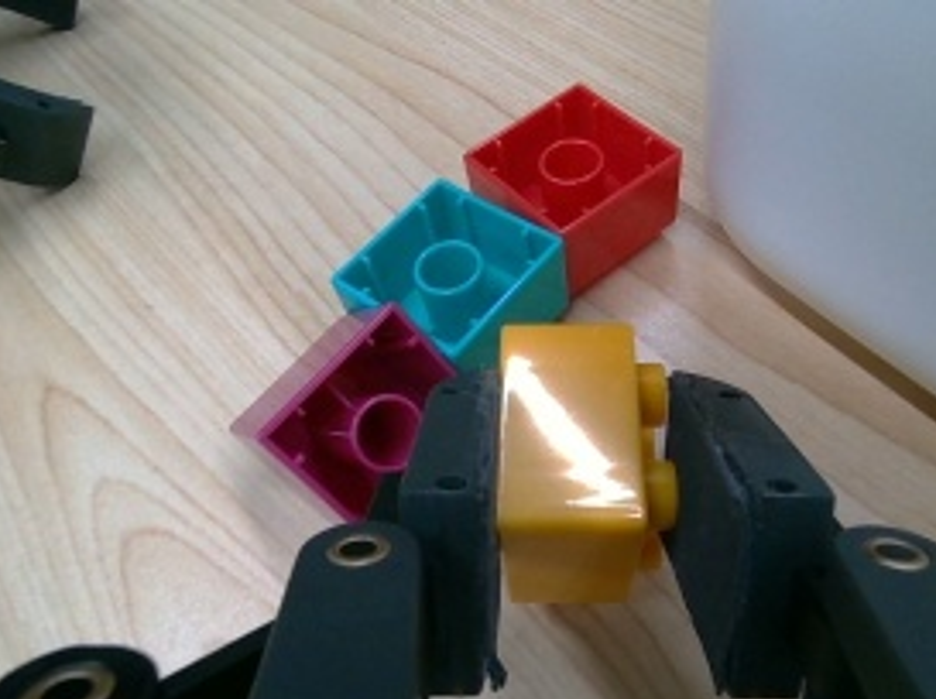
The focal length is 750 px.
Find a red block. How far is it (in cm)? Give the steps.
Position in the image: (577, 166)
Edge pixels: (526, 116), (645, 244)
Span in the image = √((645 − 526)² + (244 − 116)²) = 175 px
Physical span ≈ 3.7 cm
Depth = focal length × physical span ÷ span in the image = 750 × 3.7 ÷ 175 = 15.9 cm
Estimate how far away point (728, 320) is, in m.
0.151
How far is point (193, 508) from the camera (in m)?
0.144
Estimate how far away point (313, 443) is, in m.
0.122
